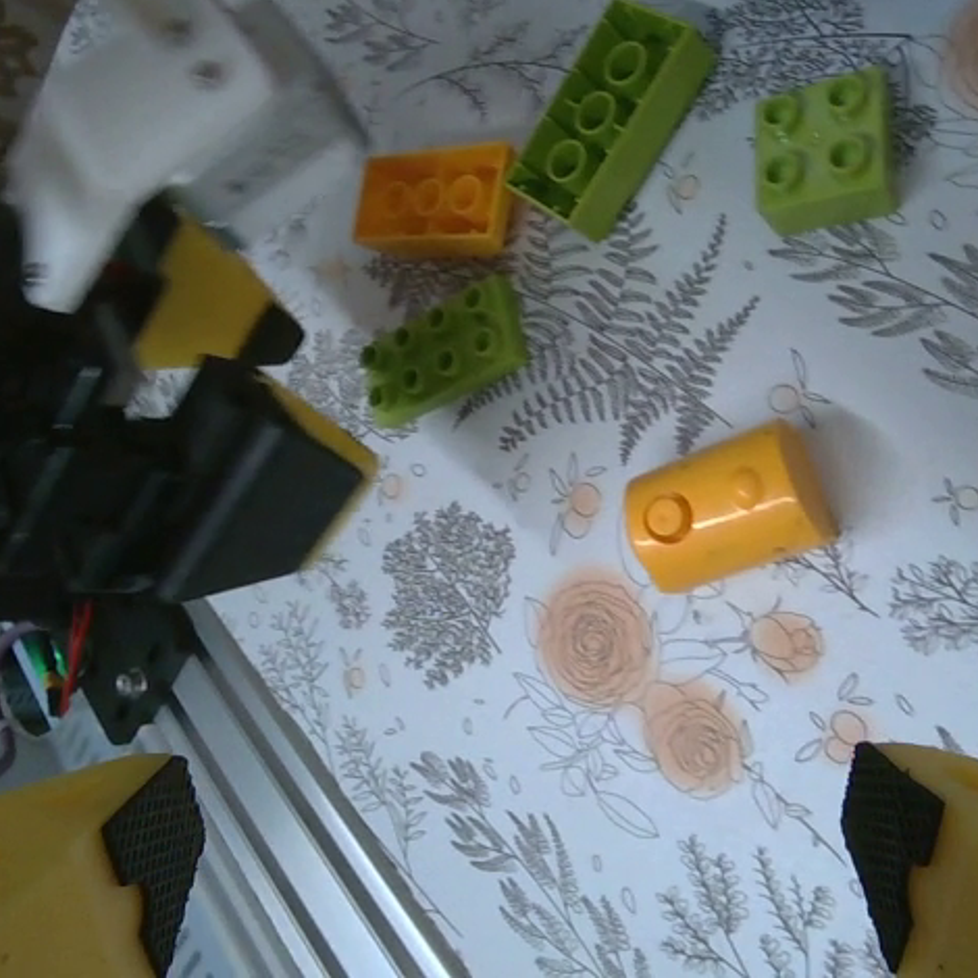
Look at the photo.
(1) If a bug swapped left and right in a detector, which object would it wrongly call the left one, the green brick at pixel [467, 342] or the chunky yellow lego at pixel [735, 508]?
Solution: The chunky yellow lego
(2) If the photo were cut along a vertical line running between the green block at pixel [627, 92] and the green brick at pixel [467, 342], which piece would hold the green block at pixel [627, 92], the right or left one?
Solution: Right
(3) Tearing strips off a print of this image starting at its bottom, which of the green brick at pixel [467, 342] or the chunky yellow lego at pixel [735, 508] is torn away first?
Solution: The chunky yellow lego
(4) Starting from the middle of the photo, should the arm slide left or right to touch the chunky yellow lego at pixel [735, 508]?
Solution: Right
